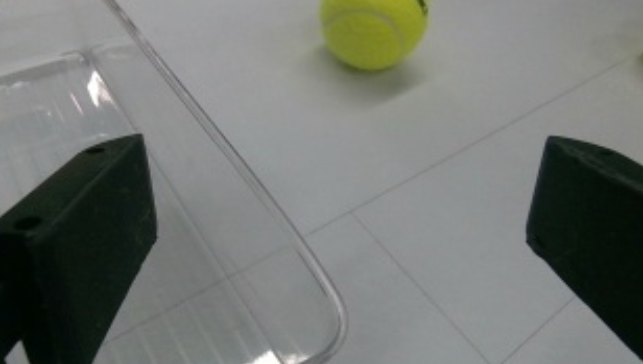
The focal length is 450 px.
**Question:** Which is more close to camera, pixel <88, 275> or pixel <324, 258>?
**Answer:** Looks like pixel <88, 275>.

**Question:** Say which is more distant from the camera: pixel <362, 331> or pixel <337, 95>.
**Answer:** Pixel <337, 95> is the more distant one.

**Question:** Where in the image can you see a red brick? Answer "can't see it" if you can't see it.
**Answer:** can't see it

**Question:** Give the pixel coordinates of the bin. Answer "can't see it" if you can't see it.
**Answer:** <216, 210>

